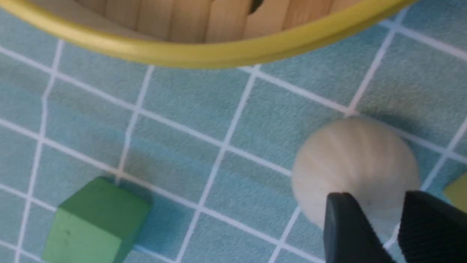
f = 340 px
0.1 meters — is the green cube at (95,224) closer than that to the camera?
no
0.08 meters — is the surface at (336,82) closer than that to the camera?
no
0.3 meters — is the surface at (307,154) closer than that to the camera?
yes
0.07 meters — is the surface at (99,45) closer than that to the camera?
no
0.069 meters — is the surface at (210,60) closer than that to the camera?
no
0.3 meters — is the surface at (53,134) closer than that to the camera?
yes
